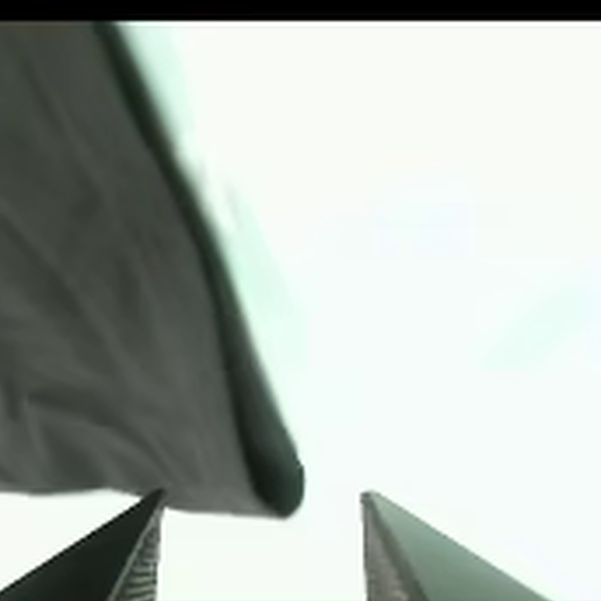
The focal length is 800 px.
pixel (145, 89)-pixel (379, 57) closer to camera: pixel (379, 57)
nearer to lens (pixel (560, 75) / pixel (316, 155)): pixel (560, 75)
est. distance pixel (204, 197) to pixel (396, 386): 0.060 metres
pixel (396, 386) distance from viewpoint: 0.182 metres
